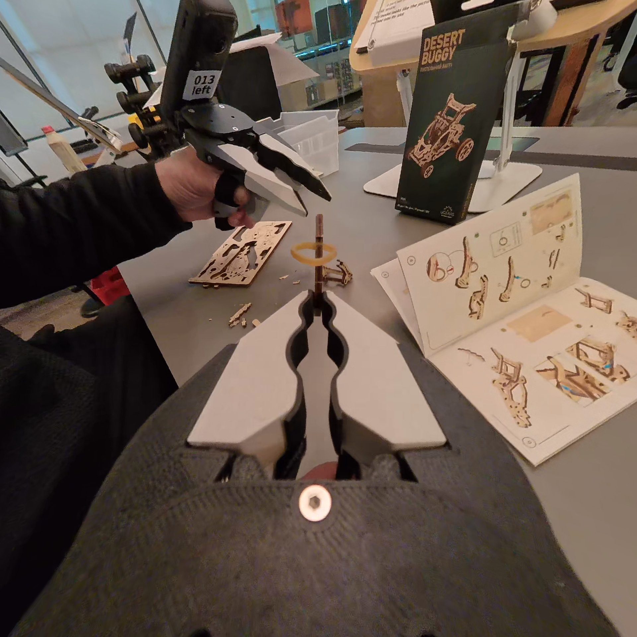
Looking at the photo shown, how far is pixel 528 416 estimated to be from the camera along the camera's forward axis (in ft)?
0.547

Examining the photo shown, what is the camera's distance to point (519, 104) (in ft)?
4.979

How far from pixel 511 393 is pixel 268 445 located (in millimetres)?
180

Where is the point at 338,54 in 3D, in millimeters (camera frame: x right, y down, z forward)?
(343, -4514, 4566)

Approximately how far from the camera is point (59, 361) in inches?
9.35

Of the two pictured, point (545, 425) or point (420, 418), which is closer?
point (420, 418)

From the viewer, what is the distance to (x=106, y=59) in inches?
137.07

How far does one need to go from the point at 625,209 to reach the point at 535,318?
0.215 meters

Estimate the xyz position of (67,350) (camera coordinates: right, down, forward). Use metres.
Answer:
(-0.287, 0.037, 0.306)

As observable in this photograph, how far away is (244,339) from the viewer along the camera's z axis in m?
0.096

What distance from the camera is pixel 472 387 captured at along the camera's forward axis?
0.610 feet

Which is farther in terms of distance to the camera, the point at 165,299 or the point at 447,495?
the point at 165,299

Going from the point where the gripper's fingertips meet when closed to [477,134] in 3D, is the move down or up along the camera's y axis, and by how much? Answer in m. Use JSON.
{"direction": "up", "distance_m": 0.174}

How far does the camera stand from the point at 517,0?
0.228 meters

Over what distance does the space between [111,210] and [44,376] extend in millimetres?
176

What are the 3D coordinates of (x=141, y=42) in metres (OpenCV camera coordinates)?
(-2.388, -3.721, 3.605)

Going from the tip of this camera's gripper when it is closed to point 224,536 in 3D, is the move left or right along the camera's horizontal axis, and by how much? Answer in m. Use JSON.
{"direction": "left", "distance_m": 0.016}

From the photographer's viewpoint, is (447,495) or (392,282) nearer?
(447,495)

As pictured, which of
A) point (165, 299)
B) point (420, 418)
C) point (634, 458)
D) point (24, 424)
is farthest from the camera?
point (165, 299)

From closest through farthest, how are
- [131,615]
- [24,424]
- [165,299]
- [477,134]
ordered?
[131,615] < [24,424] < [477,134] < [165,299]

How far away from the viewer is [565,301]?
219mm

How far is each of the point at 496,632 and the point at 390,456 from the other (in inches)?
1.13

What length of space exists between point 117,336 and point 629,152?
728mm

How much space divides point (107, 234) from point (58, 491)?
0.242 metres

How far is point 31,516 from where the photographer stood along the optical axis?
0.156 m

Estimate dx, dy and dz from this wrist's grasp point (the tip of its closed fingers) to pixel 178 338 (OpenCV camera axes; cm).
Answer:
(-15.1, 3.7, 13.6)

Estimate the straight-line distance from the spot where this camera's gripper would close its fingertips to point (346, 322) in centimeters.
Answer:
5.0
